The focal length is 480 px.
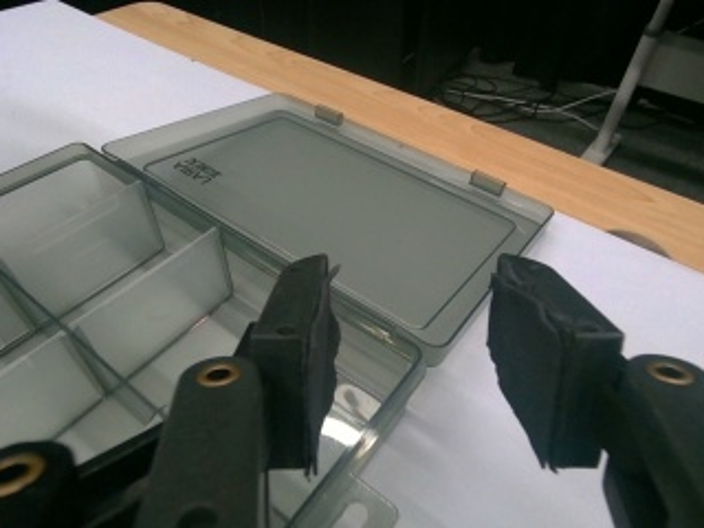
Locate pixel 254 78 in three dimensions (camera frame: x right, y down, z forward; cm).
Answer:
(-8.4, -16.1, 41.6)

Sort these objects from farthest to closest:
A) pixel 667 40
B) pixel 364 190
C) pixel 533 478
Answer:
pixel 667 40 → pixel 364 190 → pixel 533 478

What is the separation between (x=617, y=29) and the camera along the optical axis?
5.269ft

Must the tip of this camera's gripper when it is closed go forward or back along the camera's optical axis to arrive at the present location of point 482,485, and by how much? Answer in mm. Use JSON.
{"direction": "forward", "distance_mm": 54}

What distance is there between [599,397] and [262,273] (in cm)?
16.2

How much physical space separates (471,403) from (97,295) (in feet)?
0.563

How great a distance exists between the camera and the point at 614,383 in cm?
6.8

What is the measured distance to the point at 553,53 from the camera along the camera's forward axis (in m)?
1.753

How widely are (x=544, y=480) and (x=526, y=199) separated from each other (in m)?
0.151

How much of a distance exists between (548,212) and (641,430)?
0.708ft

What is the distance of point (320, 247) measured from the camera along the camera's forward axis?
238 mm

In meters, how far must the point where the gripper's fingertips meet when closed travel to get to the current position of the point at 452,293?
0.106

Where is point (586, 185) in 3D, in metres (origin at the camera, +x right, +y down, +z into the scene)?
(0.161, -0.054, 0.322)

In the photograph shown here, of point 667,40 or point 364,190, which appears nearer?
point 364,190

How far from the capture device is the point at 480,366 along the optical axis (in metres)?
0.199

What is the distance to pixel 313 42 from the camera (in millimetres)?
1472

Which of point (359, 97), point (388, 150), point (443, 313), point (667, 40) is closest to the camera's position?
point (443, 313)

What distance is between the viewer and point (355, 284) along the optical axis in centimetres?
21.7

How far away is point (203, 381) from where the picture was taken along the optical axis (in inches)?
2.66

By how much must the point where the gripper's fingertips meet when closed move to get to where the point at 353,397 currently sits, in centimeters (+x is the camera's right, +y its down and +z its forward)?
(-1.3, 4.6, 7.6)

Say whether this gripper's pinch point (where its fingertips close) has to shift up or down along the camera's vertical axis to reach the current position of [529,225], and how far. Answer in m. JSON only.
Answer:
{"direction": "up", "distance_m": 0.027}

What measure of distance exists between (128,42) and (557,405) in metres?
0.458

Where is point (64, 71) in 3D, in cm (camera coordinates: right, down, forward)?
(-21.9, -14.7, 37.1)

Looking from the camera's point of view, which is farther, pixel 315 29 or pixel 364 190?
pixel 315 29

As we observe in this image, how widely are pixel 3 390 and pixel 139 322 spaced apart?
46mm

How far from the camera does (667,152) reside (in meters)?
1.531

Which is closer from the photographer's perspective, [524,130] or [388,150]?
[388,150]
